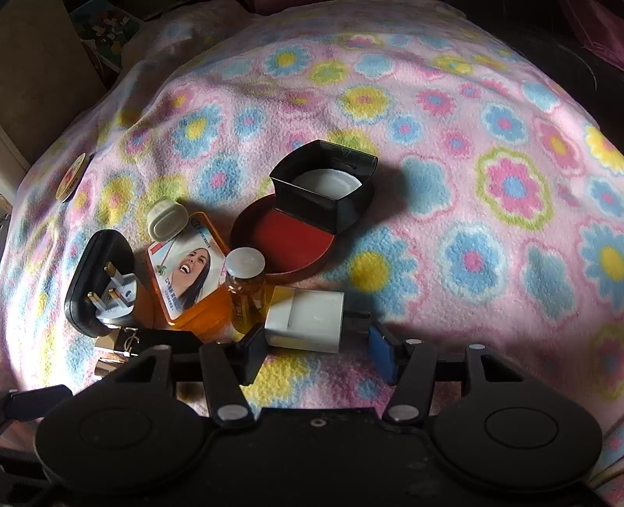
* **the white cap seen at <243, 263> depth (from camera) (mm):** 141
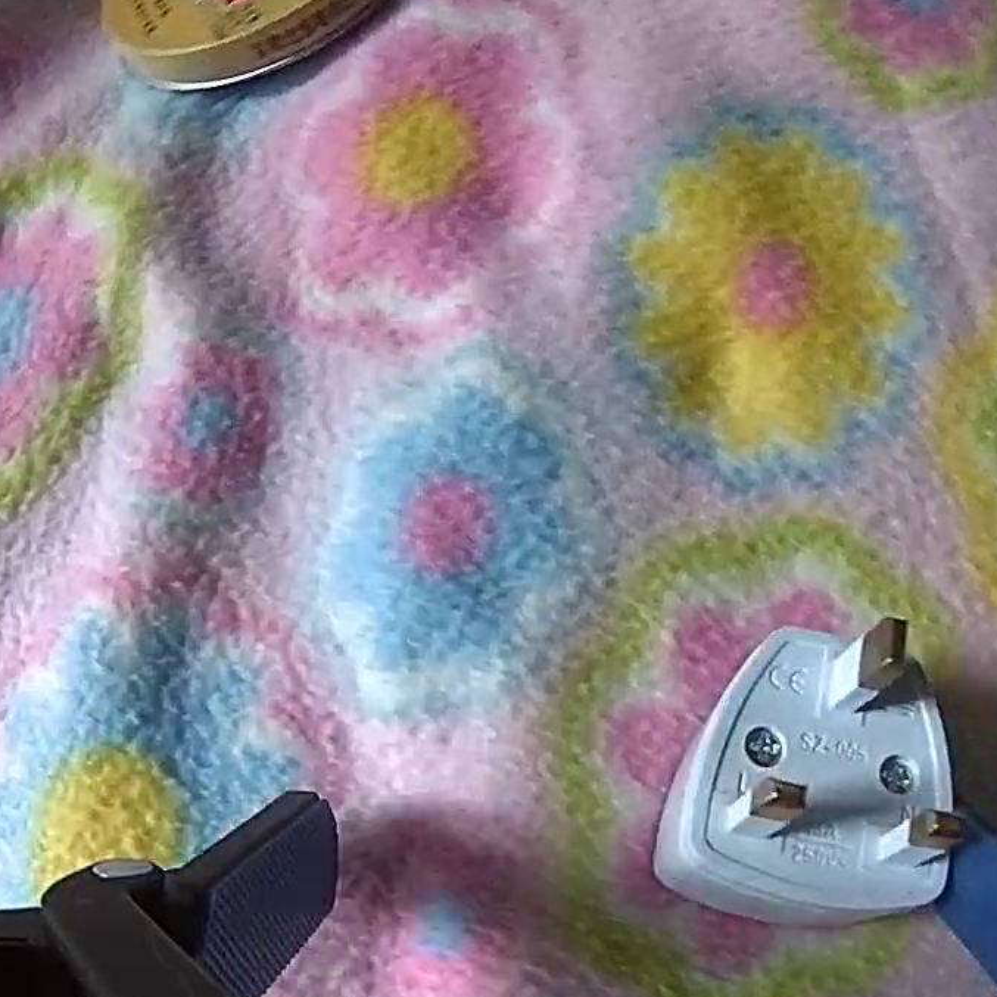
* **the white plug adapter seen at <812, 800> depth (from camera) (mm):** 139
